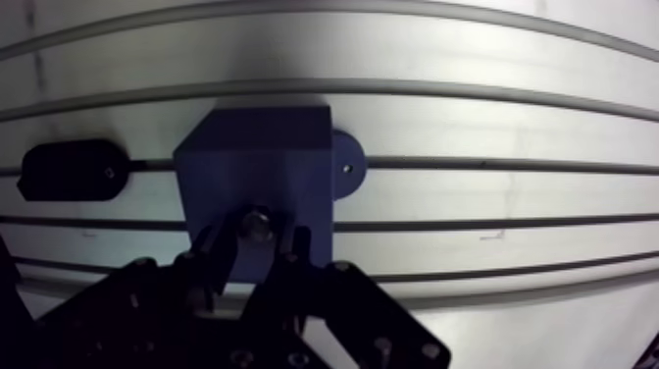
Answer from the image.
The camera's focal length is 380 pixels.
From the camera, how far is the spot at (250, 280)? Roughly is fine.
0.19 m
More than 0.6 m between the camera and the spot at (562, 285)?
No
Camera-to-spot at (602, 263) range? Roughly is fine.
0.29 m
I need to know if the spot at (518, 40) is closer than 0.3 m to the camera.
Yes
Camera-to-spot at (620, 236) range? Roughly is fine.
0.28 m
Determine whether the spot at (450, 286) or the spot at (489, 139) is closer to the camera.
The spot at (489, 139)
How much is the distance from the spot at (489, 139) to the spot at (518, 40)? Roughly is fine.
0.07 m
